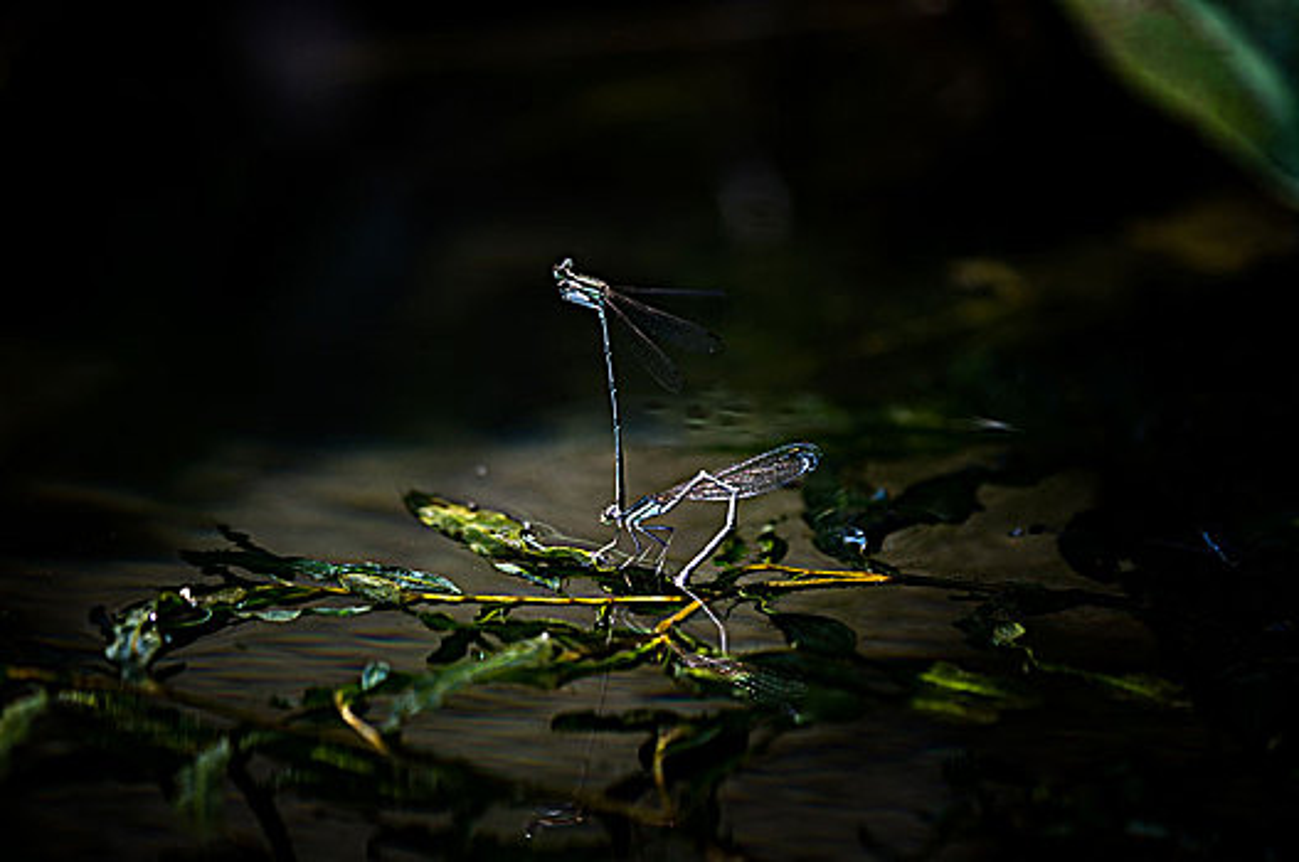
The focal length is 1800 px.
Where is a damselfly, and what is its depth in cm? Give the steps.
Pixel: (639, 338)
Endpoints: (622, 289), (624, 506)
Span in the image = sqrt((624 - 622)^2 + (506 - 289)^2) = 217 px
True span ≈ 3.5 cm
Distance = focal length * true span / span in the image = 1800 * 3.5 / 217 = 29.0 cm
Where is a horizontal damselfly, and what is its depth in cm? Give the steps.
Pixel: (708, 491)
Endpoints: (597, 555), (814, 447)
Span in the image = sqrt((814 - 597)^2 + (555 - 447)^2) = 242 px
True span ≈ 3.3 cm
Distance = focal length * true span / span in the image = 1800 * 3.3 / 242 = 24.5 cm
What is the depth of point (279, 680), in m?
0.210
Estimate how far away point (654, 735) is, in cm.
19.7
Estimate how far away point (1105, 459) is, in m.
0.273
